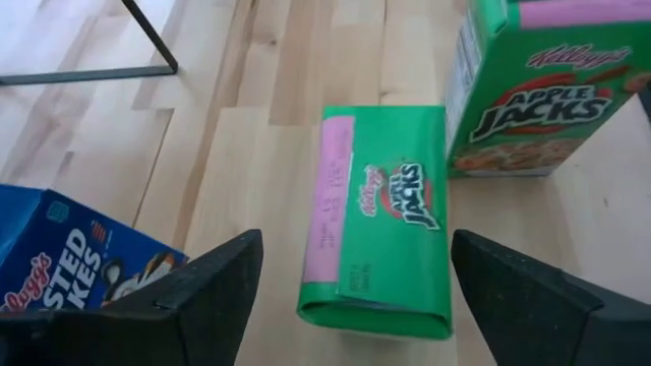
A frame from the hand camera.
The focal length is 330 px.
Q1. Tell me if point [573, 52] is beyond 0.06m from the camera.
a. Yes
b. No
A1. a. Yes

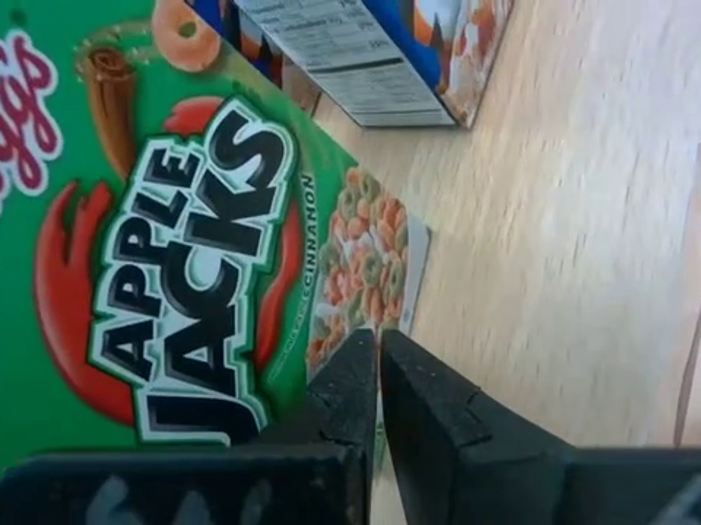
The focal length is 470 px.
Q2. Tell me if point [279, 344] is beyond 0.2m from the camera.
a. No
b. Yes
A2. a. No

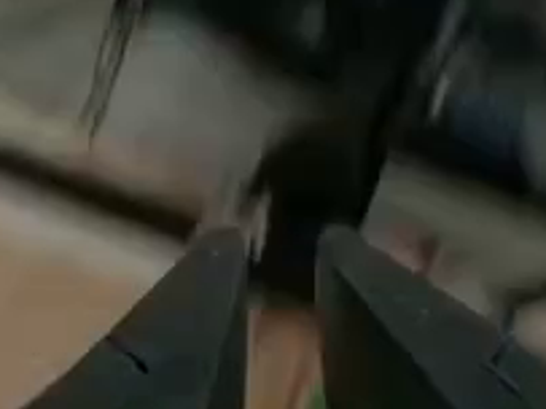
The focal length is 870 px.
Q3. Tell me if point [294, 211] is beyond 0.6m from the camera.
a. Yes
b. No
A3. a. Yes

